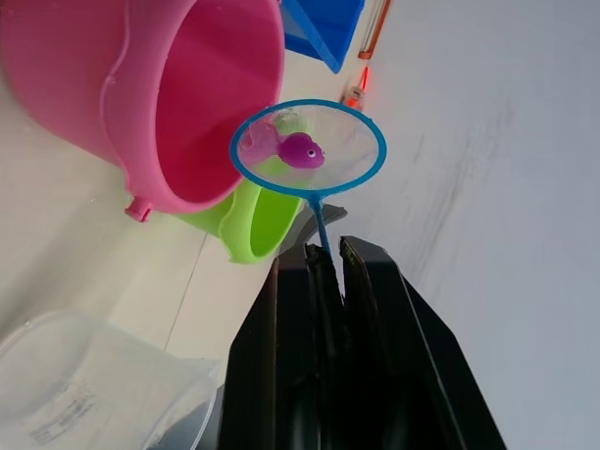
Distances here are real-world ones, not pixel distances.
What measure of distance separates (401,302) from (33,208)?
0.198 metres

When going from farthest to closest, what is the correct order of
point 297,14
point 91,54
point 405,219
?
point 405,219 > point 297,14 > point 91,54

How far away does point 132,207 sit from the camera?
16.3cm

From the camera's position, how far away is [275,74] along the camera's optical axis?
0.198m

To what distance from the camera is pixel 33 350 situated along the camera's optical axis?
22.0 centimetres

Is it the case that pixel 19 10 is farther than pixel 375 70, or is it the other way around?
pixel 375 70

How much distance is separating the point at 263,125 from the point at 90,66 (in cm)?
8.6

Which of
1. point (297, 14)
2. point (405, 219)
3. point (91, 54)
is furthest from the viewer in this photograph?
point (405, 219)

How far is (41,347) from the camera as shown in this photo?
0.224 meters

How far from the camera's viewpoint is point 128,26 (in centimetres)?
11.3

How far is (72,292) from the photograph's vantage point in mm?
235

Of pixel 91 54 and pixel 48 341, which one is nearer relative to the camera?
pixel 91 54

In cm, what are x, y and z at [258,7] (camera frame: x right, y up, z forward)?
(-1.9, 10.0, 17.3)

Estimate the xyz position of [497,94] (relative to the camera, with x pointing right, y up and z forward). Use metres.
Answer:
(0.355, 0.234, 0.675)

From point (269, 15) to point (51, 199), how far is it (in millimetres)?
144

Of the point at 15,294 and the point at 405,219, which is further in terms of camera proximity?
the point at 405,219

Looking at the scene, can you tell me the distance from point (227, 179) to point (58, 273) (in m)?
0.119

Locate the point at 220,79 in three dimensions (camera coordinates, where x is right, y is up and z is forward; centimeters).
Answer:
(-4.2, 7.7, 20.2)

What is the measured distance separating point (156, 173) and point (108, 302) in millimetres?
164

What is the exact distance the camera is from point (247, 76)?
20.0 cm

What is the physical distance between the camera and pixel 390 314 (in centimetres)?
6.4

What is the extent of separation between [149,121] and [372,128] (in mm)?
112

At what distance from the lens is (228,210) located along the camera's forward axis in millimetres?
248
